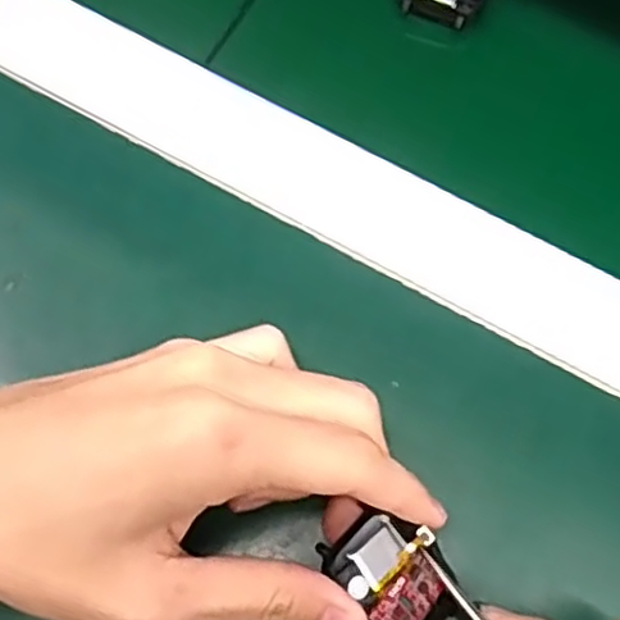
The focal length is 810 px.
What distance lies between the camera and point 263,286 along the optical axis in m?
0.30

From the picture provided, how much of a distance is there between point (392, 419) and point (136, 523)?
0.10 meters

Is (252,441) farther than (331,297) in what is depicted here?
No

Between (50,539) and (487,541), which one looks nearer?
(50,539)

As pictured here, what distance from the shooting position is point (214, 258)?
311mm

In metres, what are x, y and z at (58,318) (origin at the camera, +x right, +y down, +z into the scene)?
(-0.090, 0.004, 0.299)

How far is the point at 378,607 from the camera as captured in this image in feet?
0.81

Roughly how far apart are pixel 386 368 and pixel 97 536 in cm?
12.2

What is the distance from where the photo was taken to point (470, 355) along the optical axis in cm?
29.6

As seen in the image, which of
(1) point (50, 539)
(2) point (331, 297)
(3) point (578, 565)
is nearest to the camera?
(1) point (50, 539)

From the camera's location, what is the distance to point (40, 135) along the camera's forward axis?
0.33 meters

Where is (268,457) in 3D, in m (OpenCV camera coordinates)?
(-0.011, 0.040, 0.216)

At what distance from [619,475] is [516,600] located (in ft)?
0.19

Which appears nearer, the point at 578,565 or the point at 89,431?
the point at 89,431

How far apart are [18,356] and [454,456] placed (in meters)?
0.16

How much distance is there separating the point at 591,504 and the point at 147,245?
0.19 meters

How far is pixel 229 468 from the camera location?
212mm

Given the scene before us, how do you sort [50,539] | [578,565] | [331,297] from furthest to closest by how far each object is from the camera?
[331,297]
[578,565]
[50,539]

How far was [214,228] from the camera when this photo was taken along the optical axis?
12.45 inches

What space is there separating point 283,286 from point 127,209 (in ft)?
0.22

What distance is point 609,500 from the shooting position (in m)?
0.28

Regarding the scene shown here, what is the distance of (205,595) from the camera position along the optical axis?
22.4 centimetres

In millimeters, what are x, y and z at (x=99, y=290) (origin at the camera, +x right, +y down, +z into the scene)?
(-77, -6, 305)
